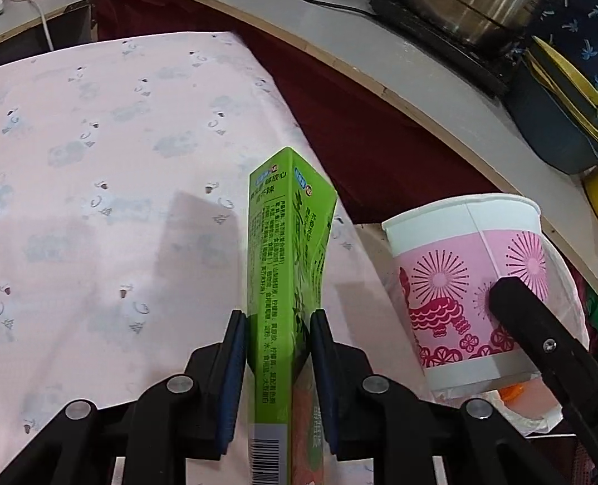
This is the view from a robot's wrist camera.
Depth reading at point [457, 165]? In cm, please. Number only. 44.0
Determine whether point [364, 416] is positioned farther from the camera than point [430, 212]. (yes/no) no
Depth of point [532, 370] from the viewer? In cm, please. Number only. 11.9
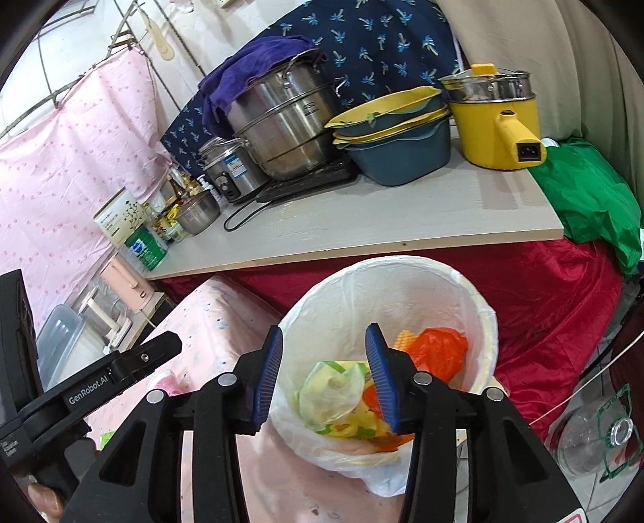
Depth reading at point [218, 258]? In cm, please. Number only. 56.3
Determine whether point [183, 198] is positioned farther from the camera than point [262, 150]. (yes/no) yes
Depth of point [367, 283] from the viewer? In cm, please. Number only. 34.3
